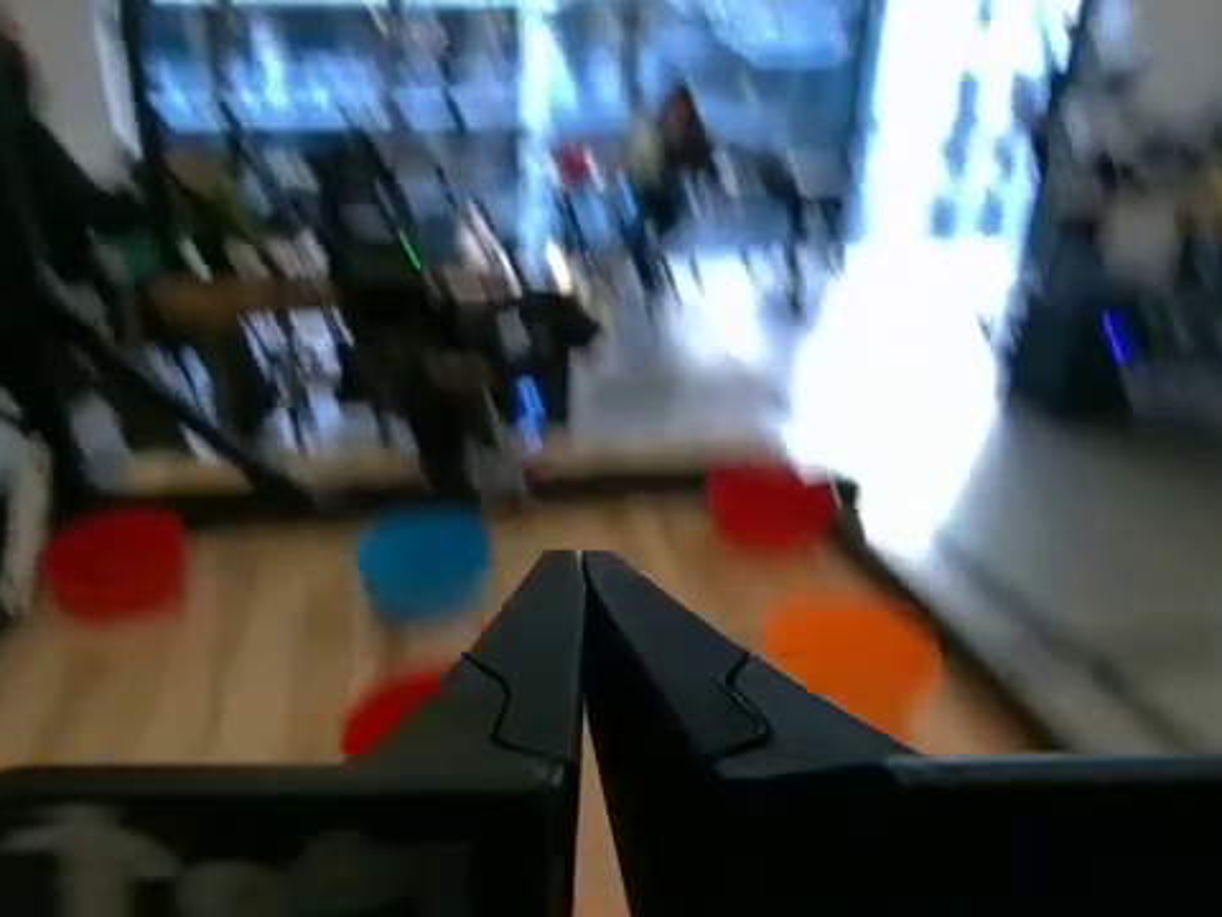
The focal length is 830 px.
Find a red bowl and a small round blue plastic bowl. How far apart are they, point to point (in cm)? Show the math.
Red bowl: at (118, 556), depth ≈ 69.1 cm
Small round blue plastic bowl: at (423, 548), depth ≈ 73.5 cm
Gap in the image plane ≈ 25.1 cm
Depth gap = 73.5 - 69.1 = 4.4 cm
Total distance = √(gap in the image plane² + depth gap²) = √(25.1² + 4.4²) = 25.5 cm
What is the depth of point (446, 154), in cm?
358.6
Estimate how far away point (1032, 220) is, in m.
3.399
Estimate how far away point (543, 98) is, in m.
3.592
